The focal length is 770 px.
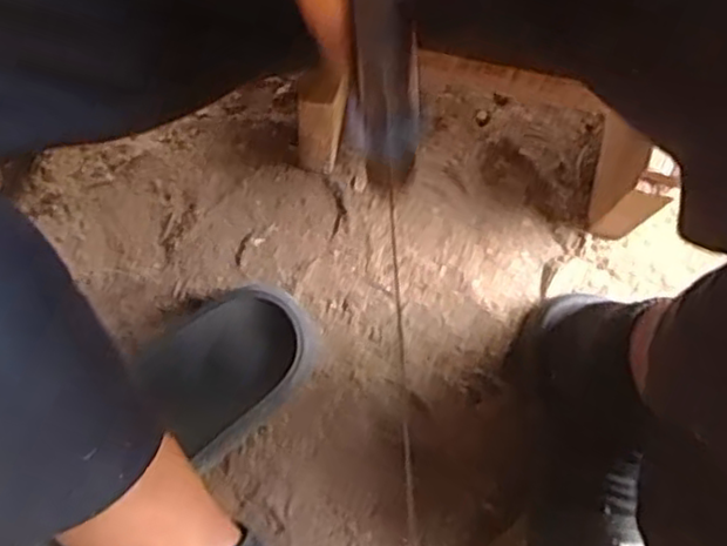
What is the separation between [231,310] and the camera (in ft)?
1.618

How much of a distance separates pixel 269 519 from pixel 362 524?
0.058 m

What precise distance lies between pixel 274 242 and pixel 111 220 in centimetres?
12.0

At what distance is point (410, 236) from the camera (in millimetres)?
551

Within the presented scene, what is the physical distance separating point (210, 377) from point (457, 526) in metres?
0.174

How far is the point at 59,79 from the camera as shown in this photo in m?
0.335

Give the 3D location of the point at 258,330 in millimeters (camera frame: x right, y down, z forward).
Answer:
(-69, 35, 488)

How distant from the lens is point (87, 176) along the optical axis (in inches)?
21.39

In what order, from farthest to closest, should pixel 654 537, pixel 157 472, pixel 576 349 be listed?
pixel 576 349 > pixel 157 472 > pixel 654 537

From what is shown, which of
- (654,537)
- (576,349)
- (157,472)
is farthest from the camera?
(576,349)

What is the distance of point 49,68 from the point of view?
33.2 cm

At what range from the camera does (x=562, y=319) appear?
0.524m

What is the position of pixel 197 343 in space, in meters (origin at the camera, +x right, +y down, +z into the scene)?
(-0.109, 0.044, 0.492)

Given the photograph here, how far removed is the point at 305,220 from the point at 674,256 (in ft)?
0.816

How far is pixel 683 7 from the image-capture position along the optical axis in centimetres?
37.5

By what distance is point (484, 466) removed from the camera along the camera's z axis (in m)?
0.507

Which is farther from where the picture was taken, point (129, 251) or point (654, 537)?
point (129, 251)

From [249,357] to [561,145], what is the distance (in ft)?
0.883

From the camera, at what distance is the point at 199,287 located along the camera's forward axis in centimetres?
52.6

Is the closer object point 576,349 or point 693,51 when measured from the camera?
point 693,51

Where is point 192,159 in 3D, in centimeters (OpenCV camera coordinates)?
(-12.7, -8.4, 54.7)

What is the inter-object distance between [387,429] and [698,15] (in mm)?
297
